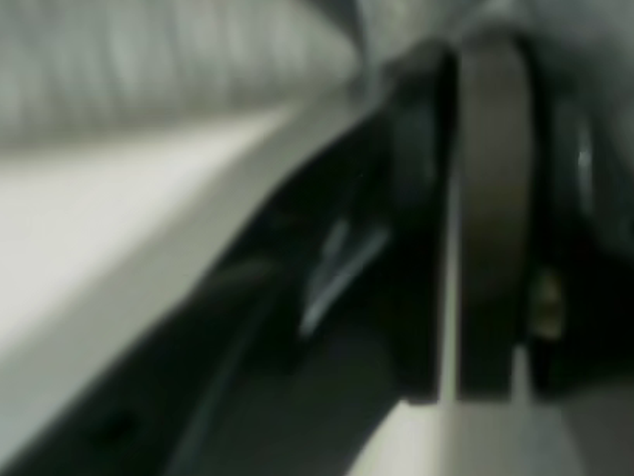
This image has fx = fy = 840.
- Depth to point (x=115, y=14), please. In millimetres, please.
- 122 mm.
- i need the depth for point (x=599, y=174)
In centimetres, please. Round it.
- 9 cm.
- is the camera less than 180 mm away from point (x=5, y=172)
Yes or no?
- Yes.
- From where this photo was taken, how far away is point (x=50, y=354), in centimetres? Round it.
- 13 cm.
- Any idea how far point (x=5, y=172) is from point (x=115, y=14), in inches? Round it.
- 1 in.
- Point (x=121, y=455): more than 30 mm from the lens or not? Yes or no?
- Yes.
